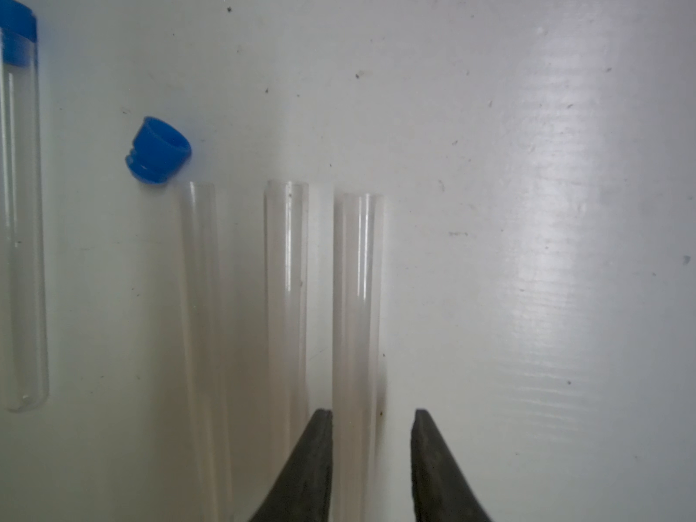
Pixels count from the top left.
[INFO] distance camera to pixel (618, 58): 91 millimeters.
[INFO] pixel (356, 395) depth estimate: 124 millimeters.
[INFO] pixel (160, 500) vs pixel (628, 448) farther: Pixel (160, 500).
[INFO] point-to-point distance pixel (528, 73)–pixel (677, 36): 47 millimeters.
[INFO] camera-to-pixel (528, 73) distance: 97 millimeters.
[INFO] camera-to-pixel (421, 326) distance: 115 millimeters.
